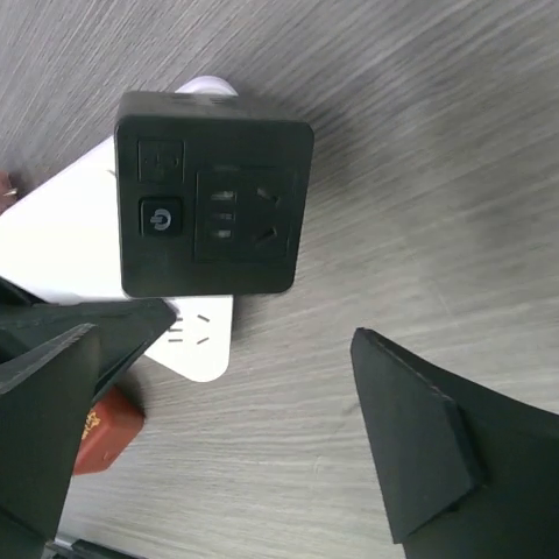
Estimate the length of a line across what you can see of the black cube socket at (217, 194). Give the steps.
Real size ≈ 5.6 cm
Edges: (119, 194), (305, 194)
Size in pixels = 305 − 119 = 186 px
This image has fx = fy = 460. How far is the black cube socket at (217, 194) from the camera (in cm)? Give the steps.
Distance from the camera = focal length × real size / size in pixels = 460 × 5.6 / 186 = 13.8 cm
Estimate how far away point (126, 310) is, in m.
0.214
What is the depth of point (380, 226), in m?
0.188
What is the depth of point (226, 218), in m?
0.139
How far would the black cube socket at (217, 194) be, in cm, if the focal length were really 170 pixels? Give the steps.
Distance from the camera = focal length × real size / size in pixels = 170 × 5.6 / 186 = 5.1 cm
